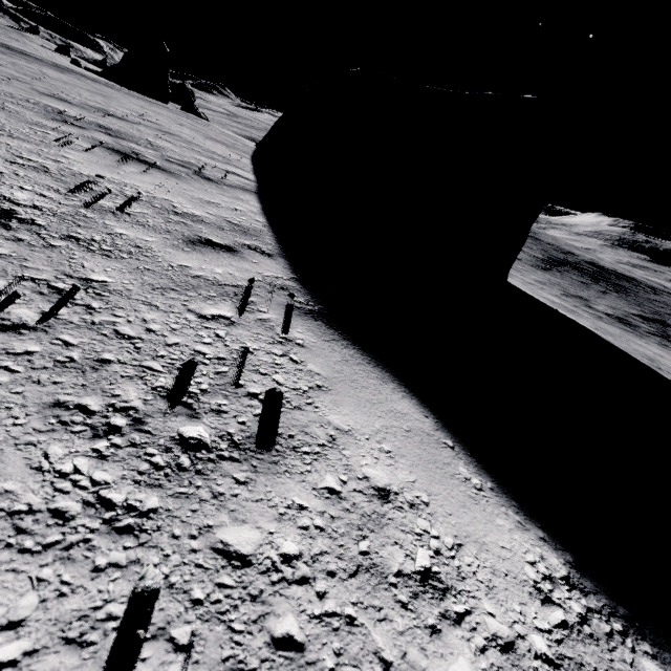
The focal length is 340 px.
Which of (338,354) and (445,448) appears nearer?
(445,448)

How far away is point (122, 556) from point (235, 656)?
12.0 inches

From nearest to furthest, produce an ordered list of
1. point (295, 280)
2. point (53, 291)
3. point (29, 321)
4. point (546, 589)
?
point (546, 589), point (29, 321), point (53, 291), point (295, 280)

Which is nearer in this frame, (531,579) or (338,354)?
(531,579)

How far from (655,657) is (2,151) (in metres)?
4.65

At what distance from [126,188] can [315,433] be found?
3.06 metres

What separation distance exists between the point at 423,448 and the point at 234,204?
3.70m

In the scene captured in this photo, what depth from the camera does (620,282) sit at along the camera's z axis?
51.2 m

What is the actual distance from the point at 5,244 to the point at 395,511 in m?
2.08

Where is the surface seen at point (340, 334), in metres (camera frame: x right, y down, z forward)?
(0.03, 0.00, 2.08)

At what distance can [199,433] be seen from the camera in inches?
41.5

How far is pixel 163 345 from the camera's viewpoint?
1368 mm

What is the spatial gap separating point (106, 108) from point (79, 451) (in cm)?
964

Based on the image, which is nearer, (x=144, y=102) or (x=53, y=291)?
(x=53, y=291)

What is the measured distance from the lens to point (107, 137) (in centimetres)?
478

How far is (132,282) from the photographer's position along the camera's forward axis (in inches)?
67.7

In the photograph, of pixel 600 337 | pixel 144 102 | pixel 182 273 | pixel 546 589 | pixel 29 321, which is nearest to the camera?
pixel 546 589

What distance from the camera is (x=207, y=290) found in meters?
1.94

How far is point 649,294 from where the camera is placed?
50969 mm

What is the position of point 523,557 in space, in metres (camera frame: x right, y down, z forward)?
(0.61, 0.72, 1.09)

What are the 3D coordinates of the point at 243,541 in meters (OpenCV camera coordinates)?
(-0.22, 0.50, 0.82)

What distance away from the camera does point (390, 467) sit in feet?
4.04

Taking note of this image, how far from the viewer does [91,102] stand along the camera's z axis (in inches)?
298
